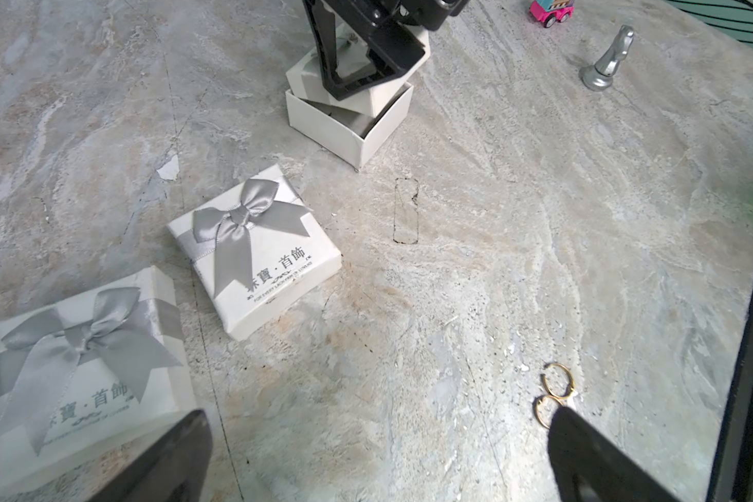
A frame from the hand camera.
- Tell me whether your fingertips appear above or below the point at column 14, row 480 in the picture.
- above
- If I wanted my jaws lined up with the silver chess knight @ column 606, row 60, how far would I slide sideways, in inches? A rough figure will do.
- 9 in to the right
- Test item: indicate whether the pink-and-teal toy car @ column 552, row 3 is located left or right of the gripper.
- right
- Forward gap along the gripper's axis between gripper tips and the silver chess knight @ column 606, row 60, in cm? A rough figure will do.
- 30 cm
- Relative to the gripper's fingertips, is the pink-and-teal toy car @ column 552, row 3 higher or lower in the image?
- higher
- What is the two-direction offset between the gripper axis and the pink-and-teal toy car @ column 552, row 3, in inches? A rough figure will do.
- 7 in to the right; 5 in up
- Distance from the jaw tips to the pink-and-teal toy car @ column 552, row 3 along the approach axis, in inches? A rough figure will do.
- 14 in
